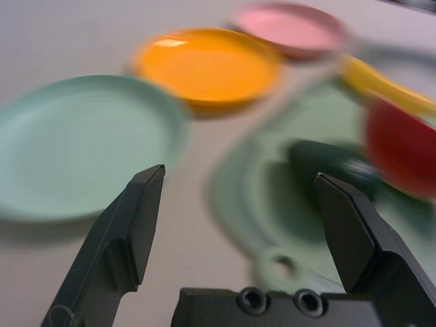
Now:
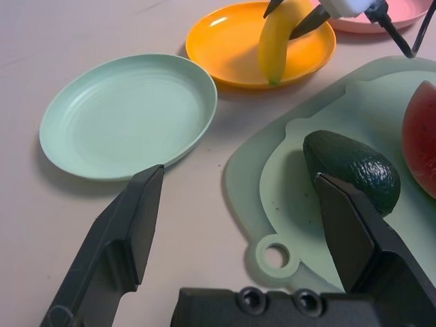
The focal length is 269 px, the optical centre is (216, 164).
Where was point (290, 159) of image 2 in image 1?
[271, 170]
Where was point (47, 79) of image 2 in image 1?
out of view
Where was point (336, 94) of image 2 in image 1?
[291, 108]
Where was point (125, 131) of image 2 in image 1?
[79, 159]
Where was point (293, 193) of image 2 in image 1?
[281, 202]
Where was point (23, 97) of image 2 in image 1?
out of view
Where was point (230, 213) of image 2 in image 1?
[223, 232]
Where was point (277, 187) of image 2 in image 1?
[263, 198]
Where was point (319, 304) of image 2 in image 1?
on the gripper
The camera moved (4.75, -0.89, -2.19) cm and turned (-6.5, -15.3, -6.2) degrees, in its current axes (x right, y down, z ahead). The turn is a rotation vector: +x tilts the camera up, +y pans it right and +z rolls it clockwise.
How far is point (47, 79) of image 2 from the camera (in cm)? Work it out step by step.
In image 1: out of view, so can't triangulate
Depth by eye ≈ 39.6 cm
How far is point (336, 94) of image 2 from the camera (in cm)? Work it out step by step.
In image 1: (291, 108)
Lens distortion: small
Corrected for the turn = (291, 108) rotated by (6.5, 15.3, 6.2) degrees = (390, 80)
Parallax in x = 390 − 336 = 54 px
Pixels from centre = 390 − 216 = 174 px
Depth = (focal length × move right − pixels from centre × move ahead) / parallax = (269 × 4.75 − 174 × (-2.19)) / 54 = (1277.75 − (-381.06)) / 54 = 1658.81 / 54 = 30.7 cm
